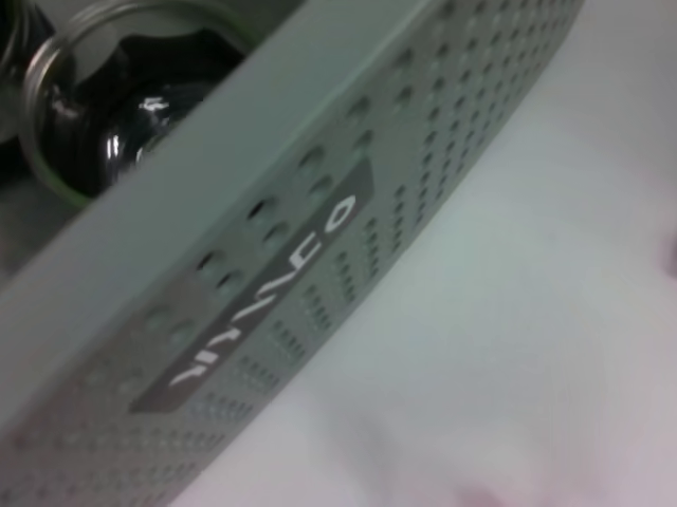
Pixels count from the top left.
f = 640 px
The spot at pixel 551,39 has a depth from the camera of 191 millimeters.
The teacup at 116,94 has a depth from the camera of 210 millimeters.
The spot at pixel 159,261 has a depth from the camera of 63 millimeters.
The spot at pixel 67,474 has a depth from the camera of 102 millimeters.
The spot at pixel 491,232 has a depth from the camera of 222 millimeters.
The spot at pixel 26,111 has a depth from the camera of 189 millimeters.
